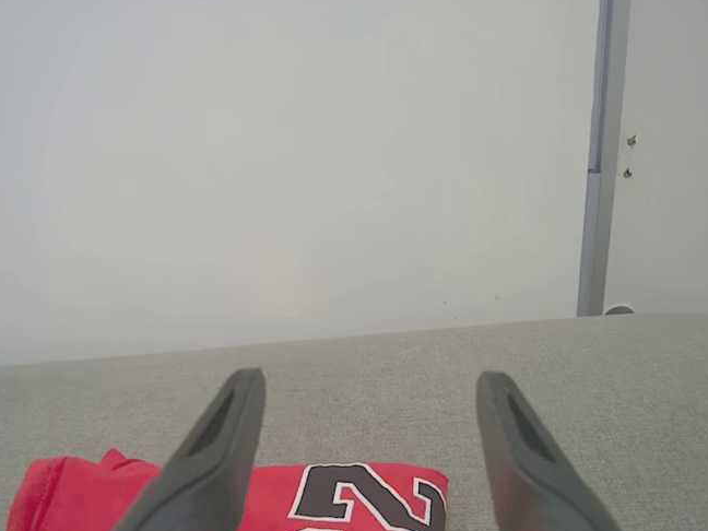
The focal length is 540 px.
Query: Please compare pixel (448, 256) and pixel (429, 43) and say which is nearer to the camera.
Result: pixel (429, 43)
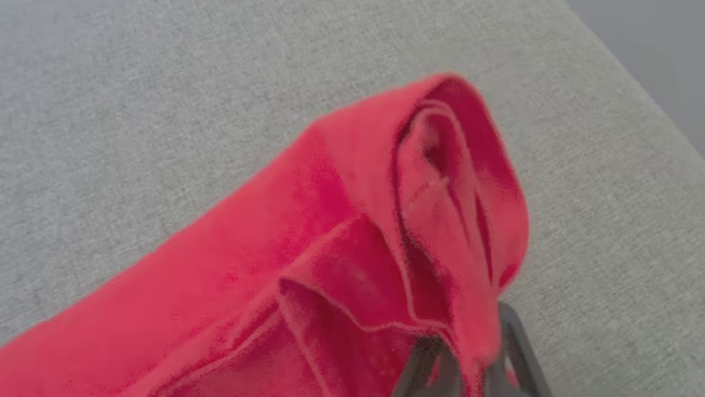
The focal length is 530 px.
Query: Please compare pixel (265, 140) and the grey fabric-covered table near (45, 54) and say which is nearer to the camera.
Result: pixel (265, 140)
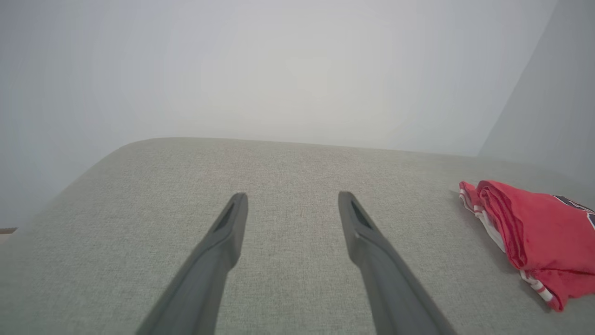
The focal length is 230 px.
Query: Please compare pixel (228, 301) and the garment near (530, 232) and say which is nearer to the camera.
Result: pixel (228, 301)
